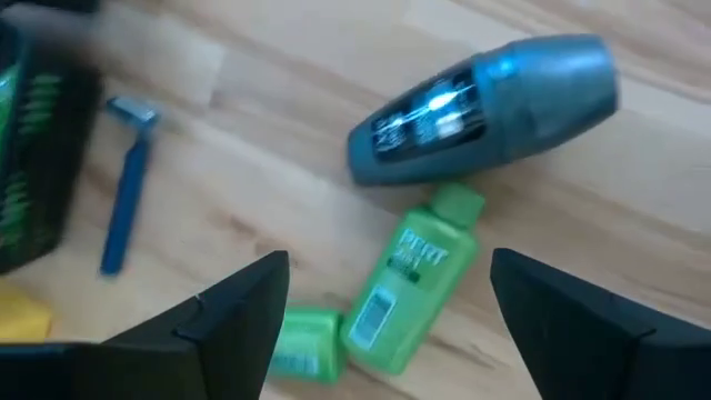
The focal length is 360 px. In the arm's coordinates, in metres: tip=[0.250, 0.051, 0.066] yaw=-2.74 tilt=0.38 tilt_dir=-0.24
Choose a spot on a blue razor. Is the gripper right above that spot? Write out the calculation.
Blue razor: at (122, 182)
Going straight down, the gripper lands at: (424, 227)
Offset right in the image ≈ -0.184 m
Offset up in the image ≈ 0.014 m
Image right, in the arm's axes = (cos(yaw), sin(yaw)) = (cos(-2.74), sin(-2.74)) = (-0.920, -0.391)
Image up, in the arm's axes = (-sin(yaw), cos(yaw)) = (0.391, -0.920)
Move = offset right * image right + offset up * image up = -0.184 * (-0.920, -0.391) + 0.014 * (0.391, -0.920) = (0.175, 0.059) m
Target = tip + move = (0.250, 0.051) + (0.175, 0.059) = (0.425, 0.110) m
Distance to move = sqrt(0.175^2 + 0.059^2) = 0.185 m
Lined up (within 0.02 m)? 0.185 >= 0.02, so no
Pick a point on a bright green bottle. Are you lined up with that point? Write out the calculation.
Bright green bottle: at (413, 281)
Going straight down, the gripper lands at: (424, 227)
Offset right in the image ≈ -0.003 m
Offset up in the image ≈ -0.026 m
Image right, in the arm's axes = (cos(yaw), sin(yaw)) = (cos(-2.74), sin(-2.74)) = (-0.920, -0.391)
Image up, in the arm's axes = (-sin(yaw), cos(yaw)) = (0.391, -0.920)
Move = offset right * image right + offset up * image up = -0.003 * (-0.920, -0.391) + (-0.026) * (0.391, -0.920) = (-0.007, 0.025) m
Target = tip + move = (0.250, 0.051) + (-0.007, 0.025) = (0.243, 0.076) m
Distance to move = sqrt((-0.007)^2 + 0.025^2) = 0.026 m
Lined up (within 0.02 m)? 0.026 >= 0.02, so no
